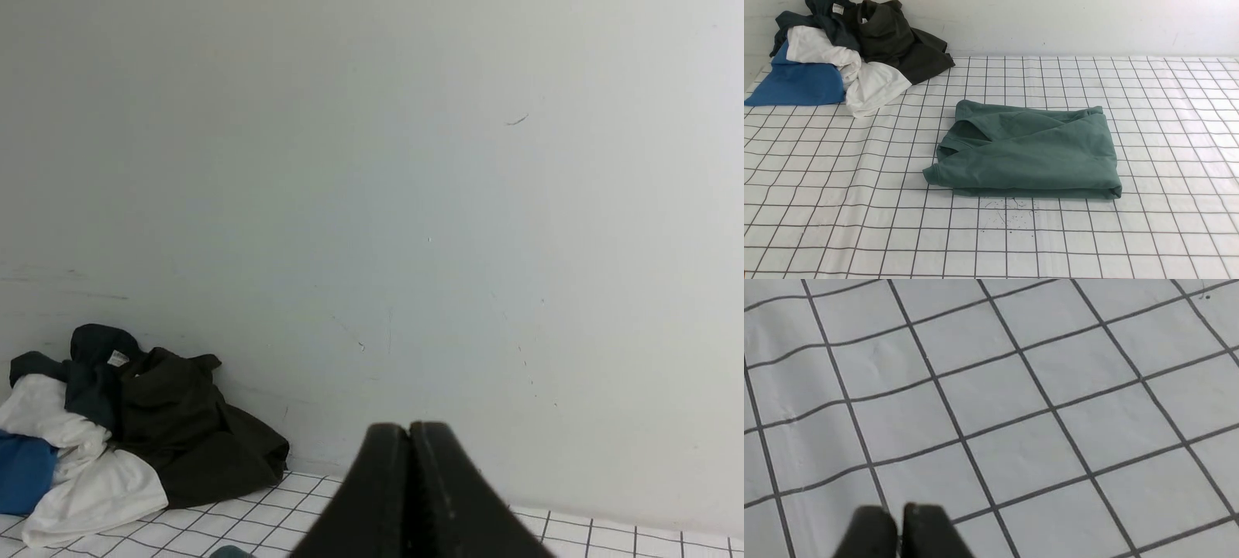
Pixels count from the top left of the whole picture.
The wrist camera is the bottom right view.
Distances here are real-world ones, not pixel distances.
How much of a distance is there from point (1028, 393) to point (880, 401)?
7.5 cm

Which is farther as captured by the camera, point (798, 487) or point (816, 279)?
point (816, 279)

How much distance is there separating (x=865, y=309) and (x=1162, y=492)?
18.2cm

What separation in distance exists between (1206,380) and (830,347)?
0.19 meters

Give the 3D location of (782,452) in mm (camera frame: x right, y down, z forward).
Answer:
(-102, 17, 361)

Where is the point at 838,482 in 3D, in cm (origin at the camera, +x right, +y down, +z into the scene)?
(-7.2, 3.1, 35.2)

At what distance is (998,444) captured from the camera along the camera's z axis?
1.203ft

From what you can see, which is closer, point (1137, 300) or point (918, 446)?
point (918, 446)

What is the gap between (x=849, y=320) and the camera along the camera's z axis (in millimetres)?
408

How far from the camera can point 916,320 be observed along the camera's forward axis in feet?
1.34

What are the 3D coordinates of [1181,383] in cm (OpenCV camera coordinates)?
(9.3, -1.8, 38.8)

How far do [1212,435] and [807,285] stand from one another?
0.754 ft

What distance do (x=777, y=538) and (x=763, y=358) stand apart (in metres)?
0.10

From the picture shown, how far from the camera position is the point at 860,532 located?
10.6 cm

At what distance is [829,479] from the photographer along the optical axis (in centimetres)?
35.3

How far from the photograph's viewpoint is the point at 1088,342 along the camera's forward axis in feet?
1.32

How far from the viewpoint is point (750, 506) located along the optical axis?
0.34 metres

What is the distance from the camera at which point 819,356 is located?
1.281ft

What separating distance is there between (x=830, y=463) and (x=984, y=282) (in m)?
0.14

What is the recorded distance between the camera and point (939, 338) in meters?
0.40
